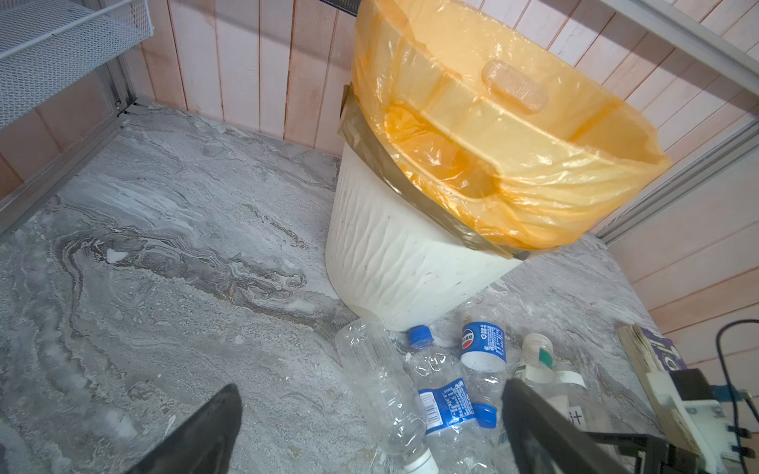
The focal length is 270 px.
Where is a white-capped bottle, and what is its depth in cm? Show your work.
Location: (370, 358)
Edges: (363, 412), (414, 389)
Apparent size = √((414 - 363)² + (412 - 389)²) = 56 px
Real size ≈ 6.2 cm
Depth = focal length · real size / apparent size = 270 · 6.2 / 56 = 29.9 cm
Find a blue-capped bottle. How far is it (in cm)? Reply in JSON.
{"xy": [483, 338], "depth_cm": 35.6}
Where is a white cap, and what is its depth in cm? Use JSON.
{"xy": [570, 377], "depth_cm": 37.4}
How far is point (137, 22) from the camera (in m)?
0.34
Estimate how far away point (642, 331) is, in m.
0.52
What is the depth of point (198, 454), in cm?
7.0
